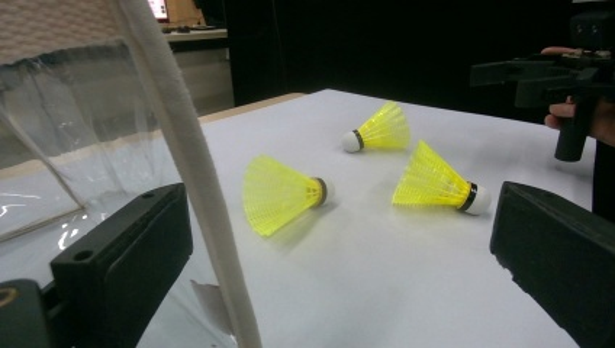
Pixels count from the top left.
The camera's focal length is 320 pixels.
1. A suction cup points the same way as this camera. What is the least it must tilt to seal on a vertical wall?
27°
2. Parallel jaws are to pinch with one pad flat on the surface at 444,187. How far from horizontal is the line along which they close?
30°
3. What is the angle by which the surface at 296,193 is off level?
61°
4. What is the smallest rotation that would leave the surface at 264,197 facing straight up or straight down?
69°
